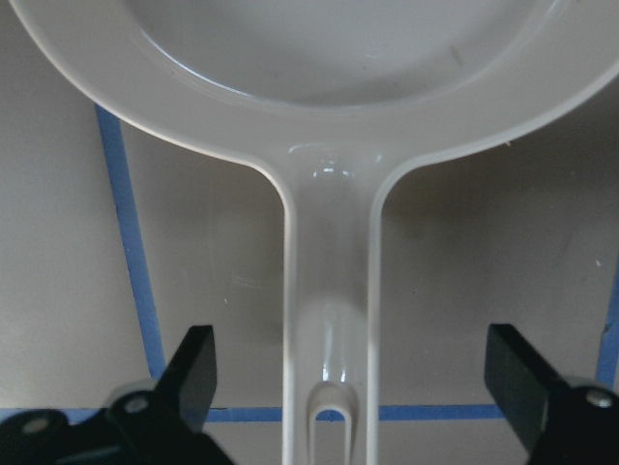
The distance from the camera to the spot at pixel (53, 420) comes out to 9.2 centimeters.
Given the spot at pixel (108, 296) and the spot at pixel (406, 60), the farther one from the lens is the spot at pixel (108, 296).
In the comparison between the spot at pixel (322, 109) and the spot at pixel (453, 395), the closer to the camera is the spot at pixel (322, 109).
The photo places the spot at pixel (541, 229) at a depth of 21.1 centimeters.
